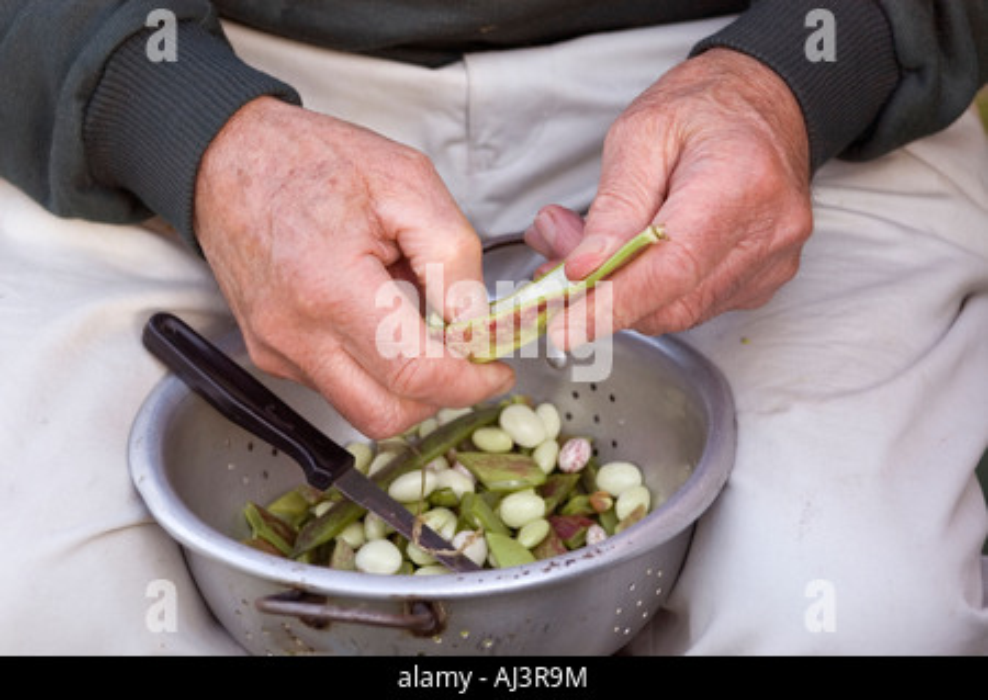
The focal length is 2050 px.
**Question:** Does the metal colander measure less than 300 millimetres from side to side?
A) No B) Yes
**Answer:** B

